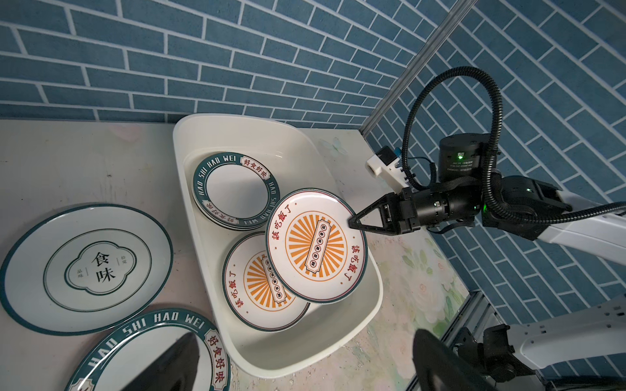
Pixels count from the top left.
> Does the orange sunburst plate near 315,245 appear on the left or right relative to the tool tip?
Right.
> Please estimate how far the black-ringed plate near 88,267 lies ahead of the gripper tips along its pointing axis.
0.196 metres.
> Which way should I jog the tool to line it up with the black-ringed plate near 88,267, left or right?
Left.
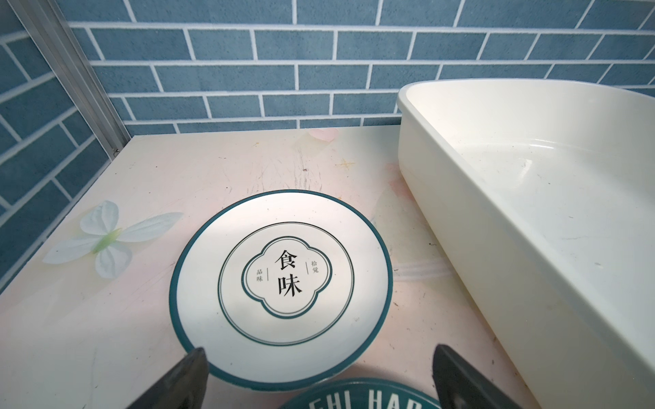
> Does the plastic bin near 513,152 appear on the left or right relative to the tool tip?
Right.
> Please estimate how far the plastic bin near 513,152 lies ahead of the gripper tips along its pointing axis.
0.285 metres.
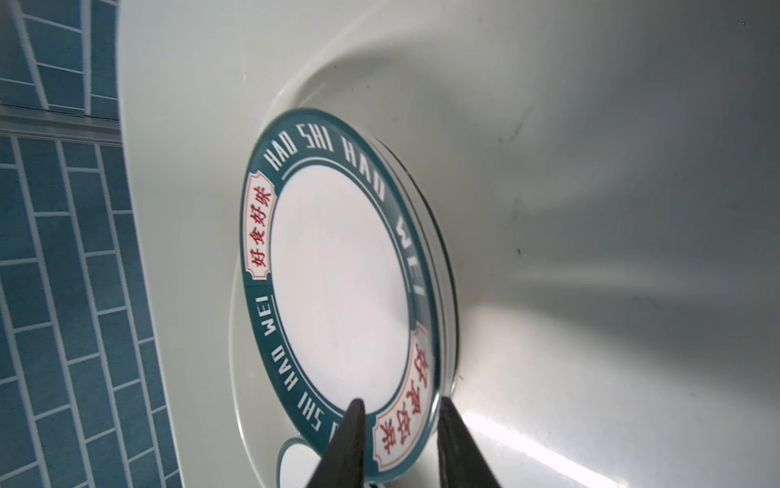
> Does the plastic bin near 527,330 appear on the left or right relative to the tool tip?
Right.
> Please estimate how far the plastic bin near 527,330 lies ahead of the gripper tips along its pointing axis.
0.022 metres.
